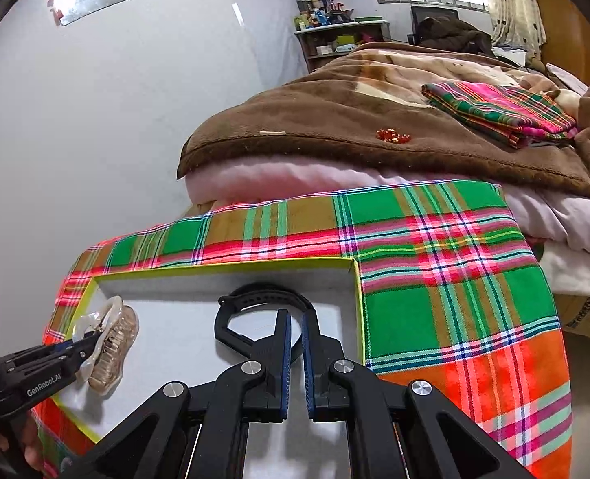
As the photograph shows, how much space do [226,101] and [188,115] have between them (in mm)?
274

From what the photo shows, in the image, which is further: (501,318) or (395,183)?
(395,183)

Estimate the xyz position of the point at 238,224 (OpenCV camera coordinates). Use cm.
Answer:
(-5.4, -1.5, 23.7)

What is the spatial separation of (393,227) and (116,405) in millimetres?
279

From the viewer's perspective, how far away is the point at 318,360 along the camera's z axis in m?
0.077

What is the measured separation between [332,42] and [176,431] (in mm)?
2423

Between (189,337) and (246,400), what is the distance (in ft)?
0.431

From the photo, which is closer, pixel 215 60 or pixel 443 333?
pixel 443 333

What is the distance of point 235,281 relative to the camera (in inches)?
6.88

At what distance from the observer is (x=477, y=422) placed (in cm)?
8.1

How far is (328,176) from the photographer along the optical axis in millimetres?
318

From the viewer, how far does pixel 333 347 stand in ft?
0.278

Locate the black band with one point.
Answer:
(262, 297)

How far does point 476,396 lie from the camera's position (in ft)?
0.302

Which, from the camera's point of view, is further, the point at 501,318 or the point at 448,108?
the point at 448,108

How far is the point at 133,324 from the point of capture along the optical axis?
7.18 inches

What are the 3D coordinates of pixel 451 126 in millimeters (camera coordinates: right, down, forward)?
(269, -200, 340)

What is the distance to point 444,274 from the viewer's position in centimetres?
15.1
